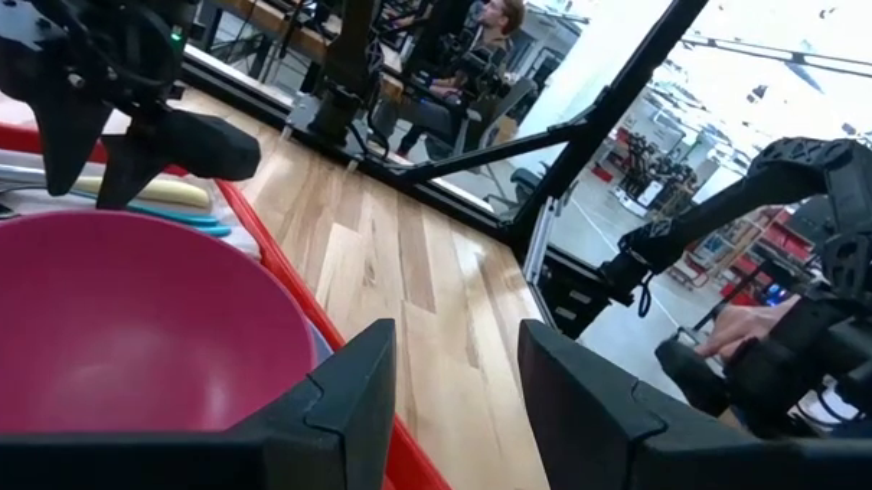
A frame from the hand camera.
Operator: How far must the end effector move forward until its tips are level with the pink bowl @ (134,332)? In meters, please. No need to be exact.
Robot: I'd say 0.14 m.
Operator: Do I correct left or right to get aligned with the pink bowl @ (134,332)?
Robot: That's left.
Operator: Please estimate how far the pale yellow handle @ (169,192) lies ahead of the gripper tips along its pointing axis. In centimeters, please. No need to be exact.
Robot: Roughly 29 cm.
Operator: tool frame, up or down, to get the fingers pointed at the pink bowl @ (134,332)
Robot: Go down.
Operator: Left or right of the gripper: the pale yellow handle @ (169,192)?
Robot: Left.
